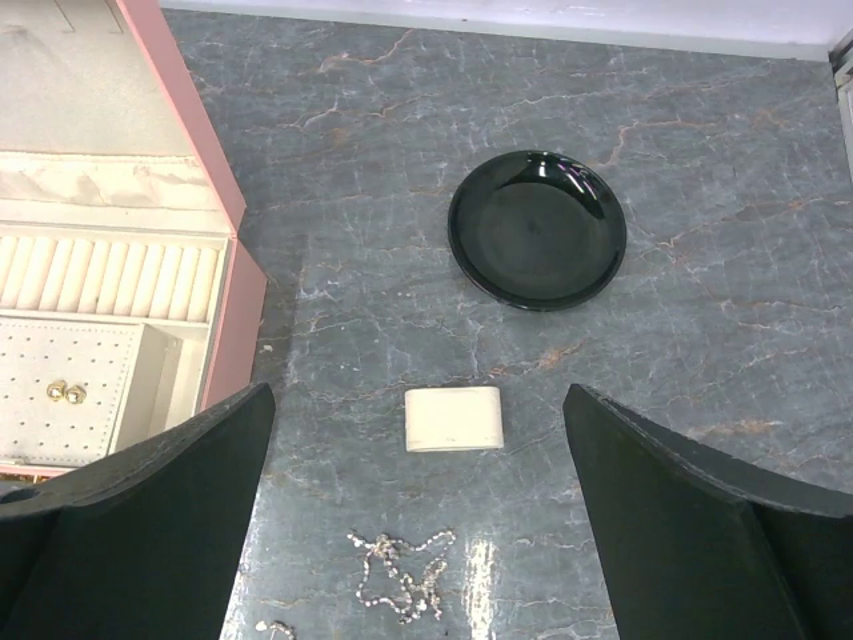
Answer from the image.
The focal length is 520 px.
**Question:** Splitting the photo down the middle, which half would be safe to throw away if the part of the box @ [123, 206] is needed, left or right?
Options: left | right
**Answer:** right

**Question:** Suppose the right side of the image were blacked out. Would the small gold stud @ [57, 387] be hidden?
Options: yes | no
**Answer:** no

